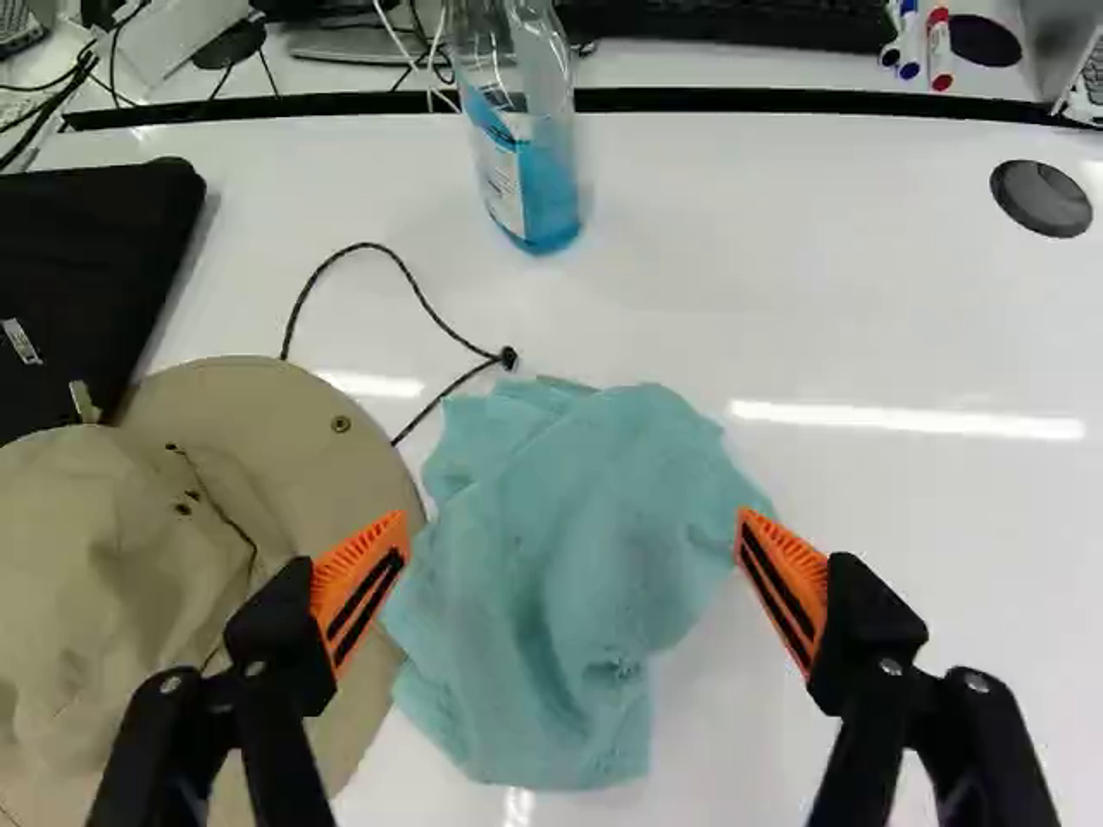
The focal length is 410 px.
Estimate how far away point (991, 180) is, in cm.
35.1
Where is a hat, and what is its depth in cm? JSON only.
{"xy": [343, 457], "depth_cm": 27.5}
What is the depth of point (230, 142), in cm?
38.1
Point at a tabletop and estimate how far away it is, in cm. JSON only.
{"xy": [931, 259], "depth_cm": 32.7}
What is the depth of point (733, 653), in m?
0.237
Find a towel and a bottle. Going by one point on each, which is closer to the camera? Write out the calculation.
Towel: at (554, 567), depth ≈ 21.3 cm
Bottle: at (535, 123), depth ≈ 24.0 cm
Comparison: 21.3 < 24.0
Closer to the camera: towel
